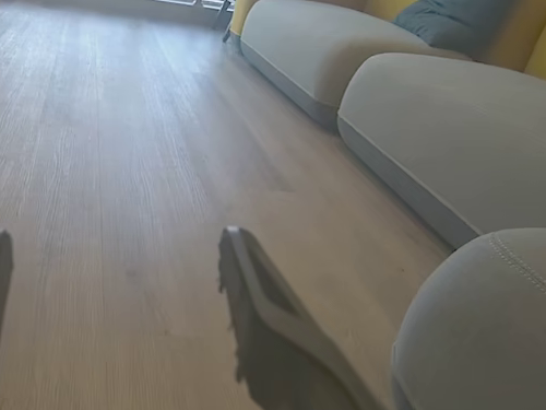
Taking 20 ft as the threshold, is pixel (260, 35) beyond it from the camera?
No.
Is pixel (146, 256) set back farther from the camera than pixel (532, 106)?
No.
Determine whether pixel (507, 32) or pixel (479, 163) is closer to the camera. Reply in plain English.
The closer one is pixel (479, 163).
I'm wondering how far pixel (146, 256) is from pixel (260, 35). Roughly is fine. Reply in plain English.
Somewhere around 6 ft.
Work out how far pixel (2, 206) is from the camera's viewpoint. Roughly is fine. Reply in plain English.
The depth is 3 ft.
I'd like the distance from the camera to pixel (73, 196). Roughly is fine. Reply in plain English.
That's 4 ft.
